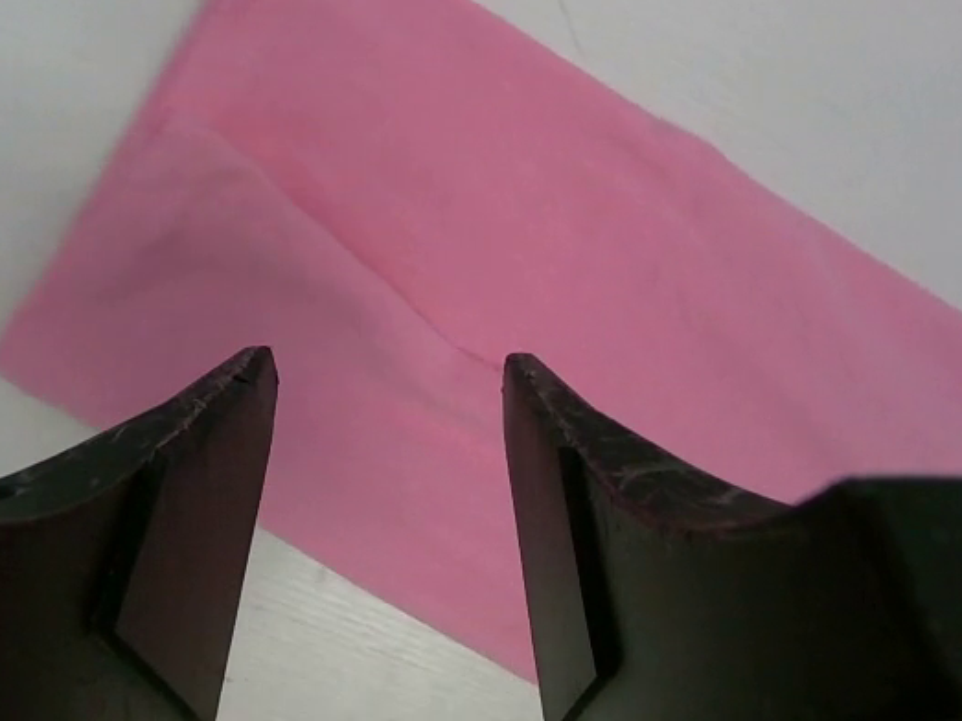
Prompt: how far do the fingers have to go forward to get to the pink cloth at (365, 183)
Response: Estimated 4.9 inches.

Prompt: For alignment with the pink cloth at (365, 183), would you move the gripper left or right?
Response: Left, as far as I can tell.

